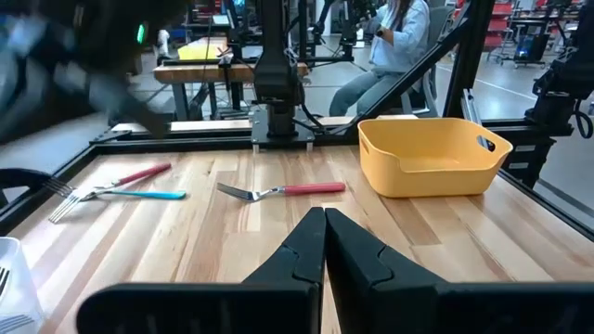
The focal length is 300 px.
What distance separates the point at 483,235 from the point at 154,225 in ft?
1.394

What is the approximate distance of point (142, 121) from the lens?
0.680 ft

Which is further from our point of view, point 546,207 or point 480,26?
point 480,26

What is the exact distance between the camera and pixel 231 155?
1.940ft

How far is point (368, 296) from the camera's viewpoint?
0.061 m

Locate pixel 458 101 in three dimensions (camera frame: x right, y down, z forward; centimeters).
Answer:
(32.2, -13.7, 60.5)

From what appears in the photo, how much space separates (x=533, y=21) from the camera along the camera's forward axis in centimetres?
467.3

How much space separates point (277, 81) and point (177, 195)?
0.849 ft

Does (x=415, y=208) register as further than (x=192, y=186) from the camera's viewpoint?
No

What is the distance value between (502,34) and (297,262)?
6285 millimetres

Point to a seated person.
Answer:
(394, 37)

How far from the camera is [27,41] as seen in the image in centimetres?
20.7

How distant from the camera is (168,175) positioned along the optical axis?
519 millimetres

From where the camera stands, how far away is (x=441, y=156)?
542mm

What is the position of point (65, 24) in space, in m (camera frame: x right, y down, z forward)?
(-0.159, -0.098, 0.202)

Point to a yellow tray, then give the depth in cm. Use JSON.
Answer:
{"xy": [432, 155], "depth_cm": 54.9}

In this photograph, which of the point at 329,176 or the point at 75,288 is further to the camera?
the point at 329,176

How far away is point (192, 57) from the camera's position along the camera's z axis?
1671 millimetres

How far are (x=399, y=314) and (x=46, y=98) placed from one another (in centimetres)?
26.9
